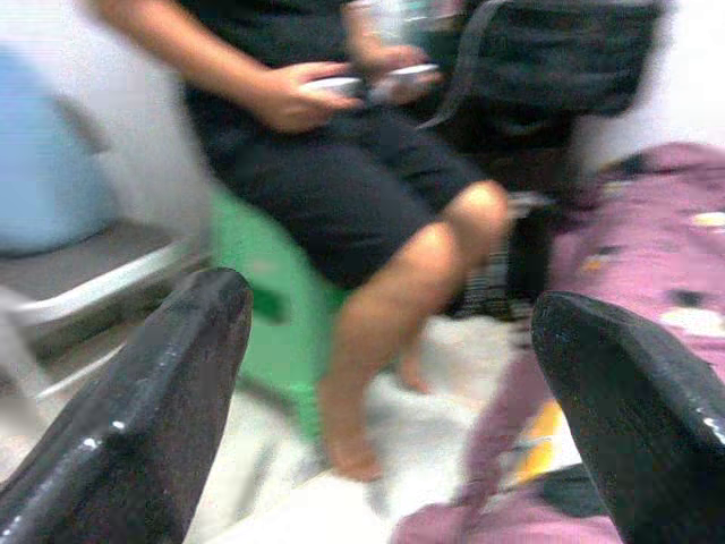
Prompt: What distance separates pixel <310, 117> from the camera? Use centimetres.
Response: Approximately 70.2 cm.

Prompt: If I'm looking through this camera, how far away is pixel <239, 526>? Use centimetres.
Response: Approximately 85.8 cm.

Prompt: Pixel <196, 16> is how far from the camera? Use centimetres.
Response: Approximately 68.0 cm.

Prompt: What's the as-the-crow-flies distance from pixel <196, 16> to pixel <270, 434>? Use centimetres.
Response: Approximately 82.7 cm.

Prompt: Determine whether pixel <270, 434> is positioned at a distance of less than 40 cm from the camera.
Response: No.

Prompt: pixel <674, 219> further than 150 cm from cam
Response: No.

